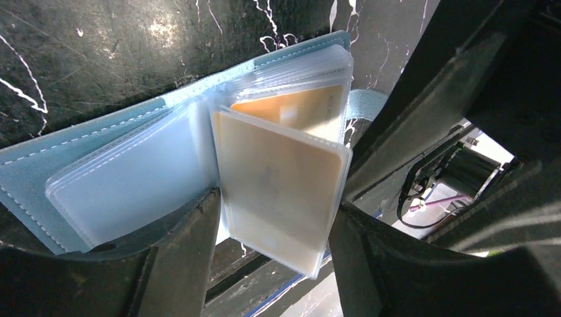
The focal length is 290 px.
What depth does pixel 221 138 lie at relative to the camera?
0.390 feet

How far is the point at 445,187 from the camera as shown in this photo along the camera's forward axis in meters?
0.477

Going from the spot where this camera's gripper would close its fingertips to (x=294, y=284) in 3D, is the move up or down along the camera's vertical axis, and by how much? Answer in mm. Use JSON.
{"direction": "down", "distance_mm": 114}

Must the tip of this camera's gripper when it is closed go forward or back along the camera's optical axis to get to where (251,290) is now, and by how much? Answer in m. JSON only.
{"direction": "forward", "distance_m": 0.104}

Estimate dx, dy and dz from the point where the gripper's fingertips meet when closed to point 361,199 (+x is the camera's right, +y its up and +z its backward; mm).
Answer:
(96, -24, -162)

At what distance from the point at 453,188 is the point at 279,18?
39.2cm

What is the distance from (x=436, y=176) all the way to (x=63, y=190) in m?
0.440

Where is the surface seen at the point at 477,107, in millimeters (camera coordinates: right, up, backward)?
(89, 24, -124)

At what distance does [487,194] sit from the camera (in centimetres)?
8.1

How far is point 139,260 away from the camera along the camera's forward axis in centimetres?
6.2

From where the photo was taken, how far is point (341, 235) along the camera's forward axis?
0.361ft

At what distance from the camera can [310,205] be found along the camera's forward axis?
117mm

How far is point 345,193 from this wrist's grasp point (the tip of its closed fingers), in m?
0.047

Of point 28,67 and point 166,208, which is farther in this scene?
point 166,208

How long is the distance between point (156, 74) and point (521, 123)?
0.461ft

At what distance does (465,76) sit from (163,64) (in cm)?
10.5

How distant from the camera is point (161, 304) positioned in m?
0.074

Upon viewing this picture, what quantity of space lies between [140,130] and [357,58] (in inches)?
5.11

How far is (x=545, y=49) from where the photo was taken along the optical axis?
94 mm

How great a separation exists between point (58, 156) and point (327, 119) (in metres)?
0.116

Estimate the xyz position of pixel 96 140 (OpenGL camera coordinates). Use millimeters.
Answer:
(-63, 7, -99)

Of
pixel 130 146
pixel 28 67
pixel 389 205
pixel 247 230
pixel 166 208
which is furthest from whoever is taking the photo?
pixel 389 205

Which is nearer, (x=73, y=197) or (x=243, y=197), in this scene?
(x=73, y=197)

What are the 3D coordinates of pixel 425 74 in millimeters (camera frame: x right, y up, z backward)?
(48, 28, -91)

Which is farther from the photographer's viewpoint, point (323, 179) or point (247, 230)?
point (247, 230)

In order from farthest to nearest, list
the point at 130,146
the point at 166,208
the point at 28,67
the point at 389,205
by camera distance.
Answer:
1. the point at 389,205
2. the point at 166,208
3. the point at 130,146
4. the point at 28,67

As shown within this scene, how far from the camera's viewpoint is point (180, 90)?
0.363ft
